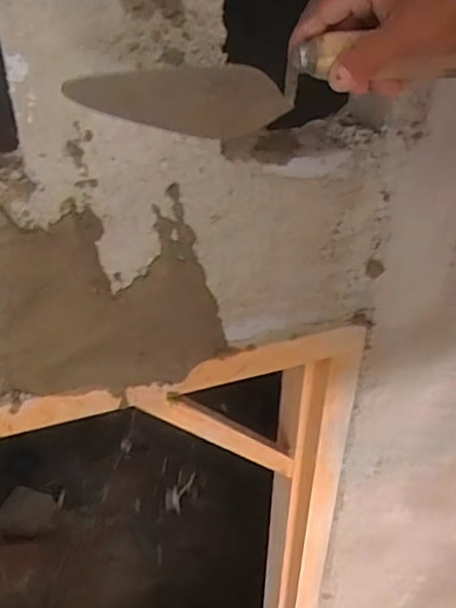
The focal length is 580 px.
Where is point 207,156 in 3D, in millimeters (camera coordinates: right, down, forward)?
(-17, -127, 493)

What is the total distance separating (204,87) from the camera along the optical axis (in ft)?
1.132

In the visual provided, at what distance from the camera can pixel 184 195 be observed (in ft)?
1.651

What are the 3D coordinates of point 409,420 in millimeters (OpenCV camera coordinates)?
(245, 158, 790)

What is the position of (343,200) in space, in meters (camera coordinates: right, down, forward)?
(0.112, -0.101, 0.557)

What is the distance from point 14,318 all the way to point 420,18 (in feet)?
1.285

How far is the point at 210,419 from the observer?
0.717 m

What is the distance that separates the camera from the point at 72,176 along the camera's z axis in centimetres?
46.4

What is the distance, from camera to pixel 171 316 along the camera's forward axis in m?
0.568

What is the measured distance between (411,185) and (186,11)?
27.2cm

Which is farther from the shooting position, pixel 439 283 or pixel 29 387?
pixel 439 283

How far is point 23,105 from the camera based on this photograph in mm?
427

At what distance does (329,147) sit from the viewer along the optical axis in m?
0.535

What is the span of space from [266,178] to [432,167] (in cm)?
16.9

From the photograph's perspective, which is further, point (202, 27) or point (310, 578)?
point (310, 578)

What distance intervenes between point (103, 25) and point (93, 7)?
0.013 meters

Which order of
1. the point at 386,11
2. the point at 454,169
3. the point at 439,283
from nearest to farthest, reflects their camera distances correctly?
the point at 386,11 < the point at 454,169 < the point at 439,283

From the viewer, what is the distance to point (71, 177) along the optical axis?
0.465 meters

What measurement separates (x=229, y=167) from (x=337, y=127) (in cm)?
12.8

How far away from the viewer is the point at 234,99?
362 mm

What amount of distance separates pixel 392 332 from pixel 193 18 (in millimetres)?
420

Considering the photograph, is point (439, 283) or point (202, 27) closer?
point (202, 27)

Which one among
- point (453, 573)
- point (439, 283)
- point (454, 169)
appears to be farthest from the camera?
point (453, 573)
